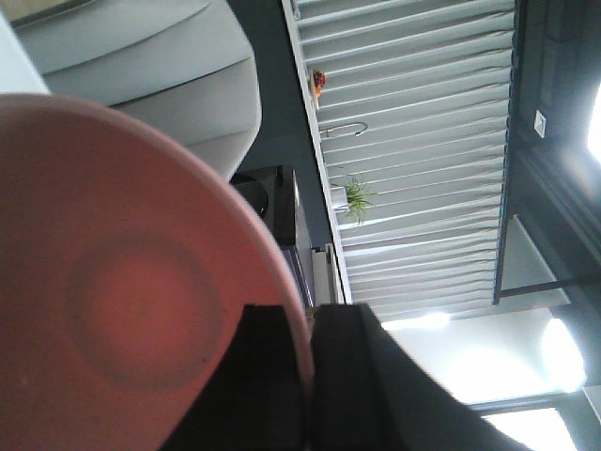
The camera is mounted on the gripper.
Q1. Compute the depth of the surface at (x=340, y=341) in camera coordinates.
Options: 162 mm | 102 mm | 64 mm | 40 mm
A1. 102 mm

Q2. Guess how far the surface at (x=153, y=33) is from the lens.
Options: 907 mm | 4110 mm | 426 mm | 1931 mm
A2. 907 mm

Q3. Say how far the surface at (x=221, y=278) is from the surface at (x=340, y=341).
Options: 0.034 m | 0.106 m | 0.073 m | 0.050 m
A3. 0.073 m

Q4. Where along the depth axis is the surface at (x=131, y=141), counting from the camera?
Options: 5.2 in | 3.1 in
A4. 5.2 in

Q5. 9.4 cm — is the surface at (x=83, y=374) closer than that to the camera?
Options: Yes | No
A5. No

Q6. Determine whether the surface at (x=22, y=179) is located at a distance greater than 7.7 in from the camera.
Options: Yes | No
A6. No

